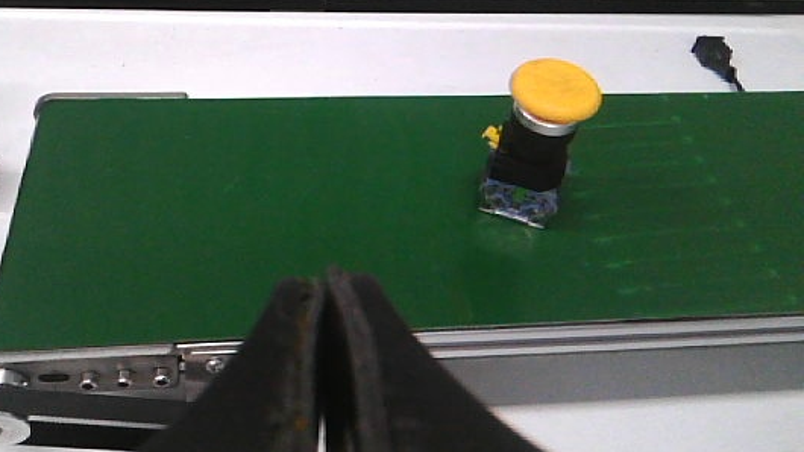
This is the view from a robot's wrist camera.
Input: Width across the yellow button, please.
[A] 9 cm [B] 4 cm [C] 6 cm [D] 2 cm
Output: [B]
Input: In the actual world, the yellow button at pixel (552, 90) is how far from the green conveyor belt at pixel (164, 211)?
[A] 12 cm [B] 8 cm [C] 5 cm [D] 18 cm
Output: [D]
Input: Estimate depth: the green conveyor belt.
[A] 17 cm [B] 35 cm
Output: [B]
